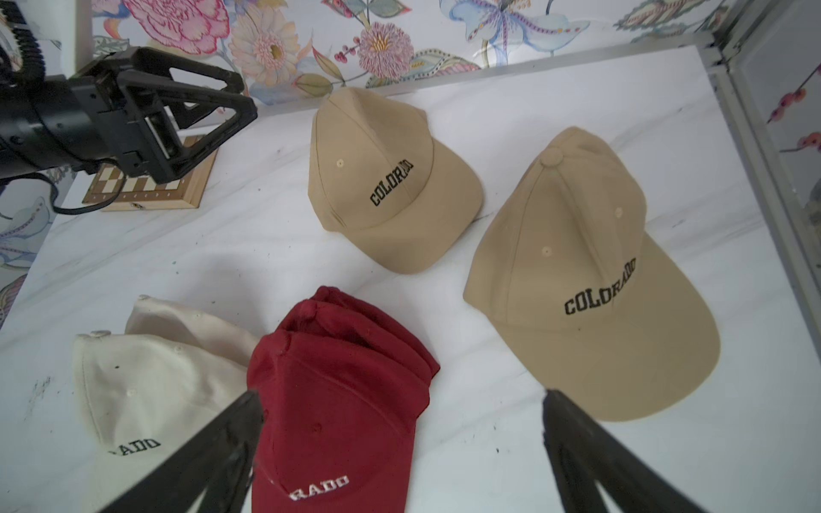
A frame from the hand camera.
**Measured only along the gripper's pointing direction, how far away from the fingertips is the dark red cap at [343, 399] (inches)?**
3.3

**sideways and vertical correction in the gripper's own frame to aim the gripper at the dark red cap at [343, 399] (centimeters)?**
4.5 left and 10.7 down

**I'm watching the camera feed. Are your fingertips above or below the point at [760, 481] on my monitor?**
above

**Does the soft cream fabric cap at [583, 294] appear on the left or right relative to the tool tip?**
right

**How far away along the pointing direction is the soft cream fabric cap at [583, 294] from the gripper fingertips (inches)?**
5.8

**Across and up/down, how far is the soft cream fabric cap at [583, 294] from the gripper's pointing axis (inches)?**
6.2 right and 2.4 down

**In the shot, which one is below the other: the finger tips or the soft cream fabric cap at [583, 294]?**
the finger tips

